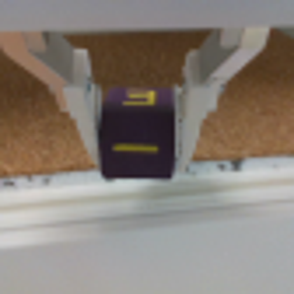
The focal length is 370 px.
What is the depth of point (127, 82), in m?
0.342
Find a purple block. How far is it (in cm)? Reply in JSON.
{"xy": [138, 127], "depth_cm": 16.9}
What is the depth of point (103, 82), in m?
0.341
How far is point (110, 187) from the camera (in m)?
0.228
